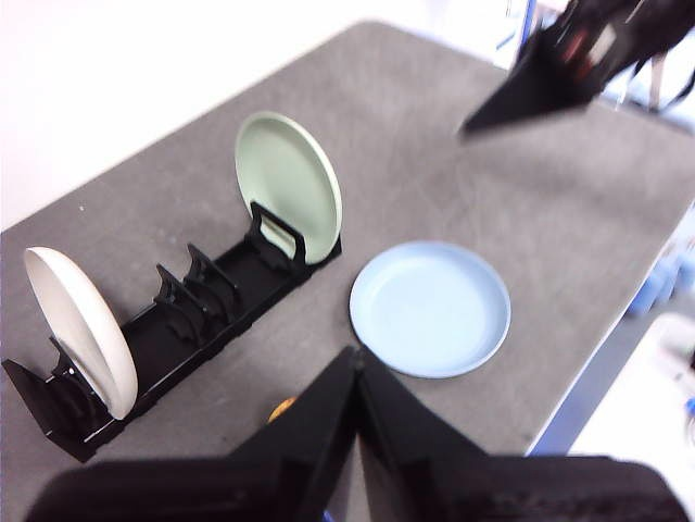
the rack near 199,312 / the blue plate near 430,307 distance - 0.298 metres
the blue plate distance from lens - 0.635 metres
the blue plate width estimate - 0.198 metres
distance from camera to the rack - 0.636 metres
